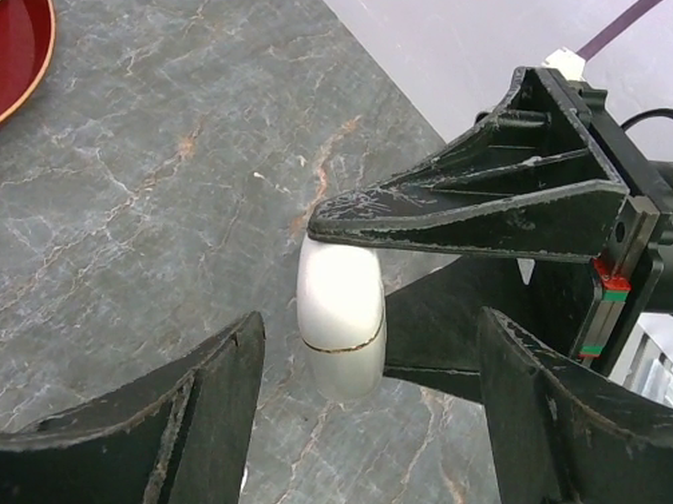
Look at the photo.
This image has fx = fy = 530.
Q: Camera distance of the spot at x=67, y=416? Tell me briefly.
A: Maybe 8.3 cm.
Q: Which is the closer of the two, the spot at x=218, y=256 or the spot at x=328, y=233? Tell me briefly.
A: The spot at x=328, y=233 is nearer the lens.
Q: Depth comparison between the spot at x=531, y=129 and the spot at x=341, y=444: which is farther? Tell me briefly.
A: The spot at x=341, y=444, by depth.
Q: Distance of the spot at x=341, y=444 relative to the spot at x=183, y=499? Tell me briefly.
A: Best guess: 26.6 cm.
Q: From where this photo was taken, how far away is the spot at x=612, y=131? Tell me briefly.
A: Around 17.2 cm.
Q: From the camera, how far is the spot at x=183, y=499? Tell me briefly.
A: Roughly 9.0 cm from the viewpoint.
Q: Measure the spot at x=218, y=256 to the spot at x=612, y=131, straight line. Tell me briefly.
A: Roughly 26.6 cm.
